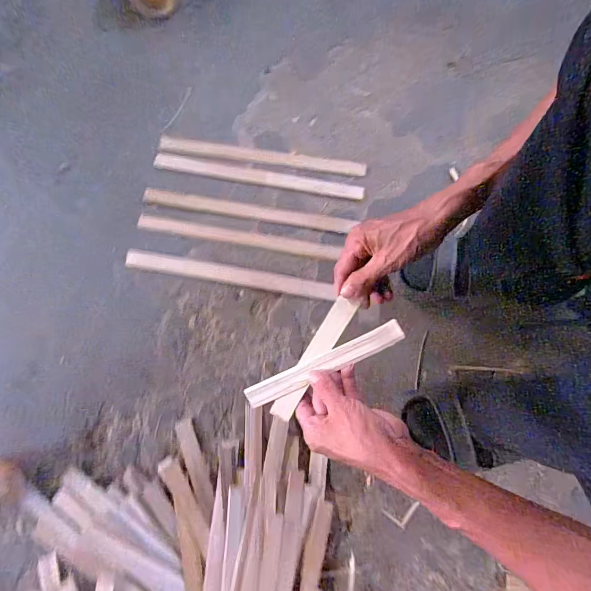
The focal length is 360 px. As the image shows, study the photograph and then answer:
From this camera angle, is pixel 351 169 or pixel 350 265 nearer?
pixel 350 265

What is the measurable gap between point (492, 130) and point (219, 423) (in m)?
0.610

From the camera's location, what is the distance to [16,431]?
505 millimetres

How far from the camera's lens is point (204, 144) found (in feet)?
1.923

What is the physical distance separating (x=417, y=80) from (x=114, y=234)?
0.549 meters

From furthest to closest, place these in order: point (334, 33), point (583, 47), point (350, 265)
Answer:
point (334, 33) > point (583, 47) > point (350, 265)

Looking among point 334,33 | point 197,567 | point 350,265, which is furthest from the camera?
point 334,33

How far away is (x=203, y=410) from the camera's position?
1.659 ft

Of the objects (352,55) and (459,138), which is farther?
(352,55)

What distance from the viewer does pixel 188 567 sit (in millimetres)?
455

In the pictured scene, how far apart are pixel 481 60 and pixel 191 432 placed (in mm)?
732

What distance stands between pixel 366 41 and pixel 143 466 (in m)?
0.763

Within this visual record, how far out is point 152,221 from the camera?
0.565m

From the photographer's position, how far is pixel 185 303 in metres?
0.546

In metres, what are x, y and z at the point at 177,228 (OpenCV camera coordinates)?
(-0.182, -0.104, 0.563)

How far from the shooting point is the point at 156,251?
22.03 inches

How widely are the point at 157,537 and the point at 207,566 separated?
0.075 meters

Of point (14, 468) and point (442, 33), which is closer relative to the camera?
point (14, 468)

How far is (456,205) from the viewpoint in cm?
35.3

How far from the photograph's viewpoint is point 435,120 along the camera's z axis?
59.7cm

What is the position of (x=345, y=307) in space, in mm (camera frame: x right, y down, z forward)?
(56, 14, 411)

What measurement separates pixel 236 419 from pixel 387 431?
0.234 m

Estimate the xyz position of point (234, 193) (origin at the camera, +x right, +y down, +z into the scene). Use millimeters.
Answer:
(-96, -161, 572)
